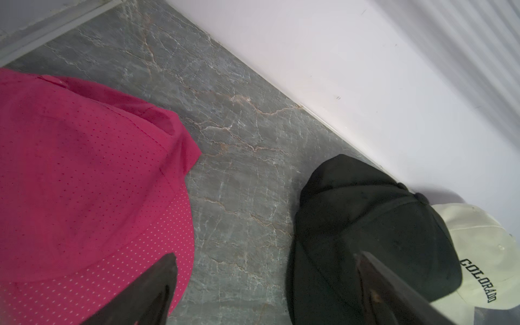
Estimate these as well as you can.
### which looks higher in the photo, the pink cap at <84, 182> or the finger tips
The pink cap at <84, 182>.

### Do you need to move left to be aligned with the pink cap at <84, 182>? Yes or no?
Yes.

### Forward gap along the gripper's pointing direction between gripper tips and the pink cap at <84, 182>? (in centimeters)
4.1 centimeters.

